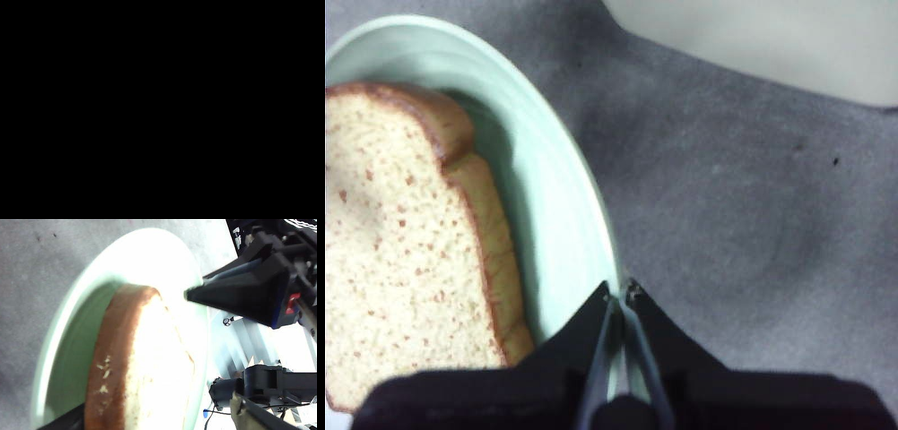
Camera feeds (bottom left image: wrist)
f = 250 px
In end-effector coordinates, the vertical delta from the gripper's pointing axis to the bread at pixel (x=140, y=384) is 0.8 in up.
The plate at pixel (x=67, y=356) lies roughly 2.2 in from the fingertips.
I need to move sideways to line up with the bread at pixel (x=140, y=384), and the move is 0.4 in left.
